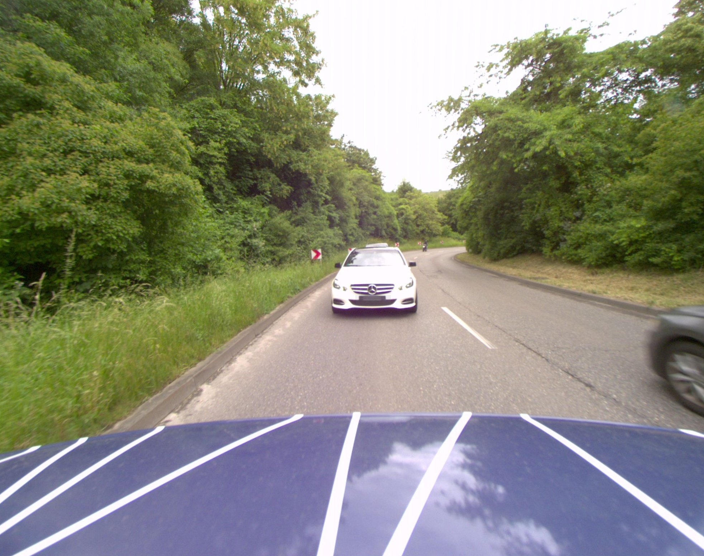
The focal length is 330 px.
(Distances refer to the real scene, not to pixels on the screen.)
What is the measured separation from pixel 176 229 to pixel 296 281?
3.91 metres

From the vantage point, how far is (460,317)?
722 centimetres

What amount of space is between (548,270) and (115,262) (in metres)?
14.5

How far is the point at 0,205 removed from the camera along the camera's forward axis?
13.7ft

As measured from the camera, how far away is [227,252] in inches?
442

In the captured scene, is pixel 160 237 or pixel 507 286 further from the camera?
pixel 507 286

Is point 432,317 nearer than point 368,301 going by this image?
No

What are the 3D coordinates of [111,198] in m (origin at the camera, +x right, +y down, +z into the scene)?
(-3.65, -1.22, 4.95)

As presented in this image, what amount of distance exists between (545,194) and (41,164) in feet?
48.1

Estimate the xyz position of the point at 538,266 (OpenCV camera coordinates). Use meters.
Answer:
(8.50, -0.52, 14.72)

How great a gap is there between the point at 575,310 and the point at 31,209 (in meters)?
9.83

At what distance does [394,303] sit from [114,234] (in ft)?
16.2

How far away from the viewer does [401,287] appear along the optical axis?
6.73 metres

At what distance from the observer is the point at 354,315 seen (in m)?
7.72

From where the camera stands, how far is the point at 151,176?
18.5 feet

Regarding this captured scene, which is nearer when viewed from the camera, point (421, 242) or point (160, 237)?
point (160, 237)

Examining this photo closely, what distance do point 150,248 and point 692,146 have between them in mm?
11733

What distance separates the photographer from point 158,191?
5489 mm

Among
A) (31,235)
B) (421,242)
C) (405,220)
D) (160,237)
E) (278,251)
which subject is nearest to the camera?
(31,235)

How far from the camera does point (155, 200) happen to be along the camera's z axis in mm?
5482

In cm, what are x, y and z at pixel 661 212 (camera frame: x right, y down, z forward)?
(858, -183, 881)

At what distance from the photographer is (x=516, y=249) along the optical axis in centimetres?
1886

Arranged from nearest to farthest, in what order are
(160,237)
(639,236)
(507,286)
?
(160,237), (639,236), (507,286)
